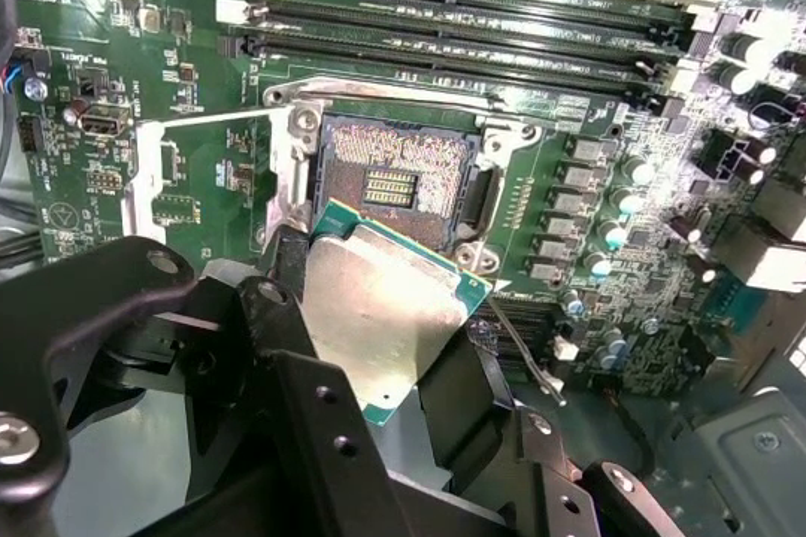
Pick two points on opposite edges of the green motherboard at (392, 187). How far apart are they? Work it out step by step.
True size ≈ 29.4 cm
Opposite edges: (35, 187), (800, 187)
Size in pixels = 800 − 35 = 765 px
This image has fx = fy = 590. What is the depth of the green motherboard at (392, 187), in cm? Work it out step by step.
Distance = focal length × true size ÷ size in pixels = 590 × 29.4 ÷ 765 = 22.7 cm
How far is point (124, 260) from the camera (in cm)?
10.0
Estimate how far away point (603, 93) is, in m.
0.209
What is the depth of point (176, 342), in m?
0.107
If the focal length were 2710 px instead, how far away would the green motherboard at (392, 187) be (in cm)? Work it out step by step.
Distance = focal length × true size ÷ size in pixels = 2710 × 29.4 ÷ 765 = 104.1 cm
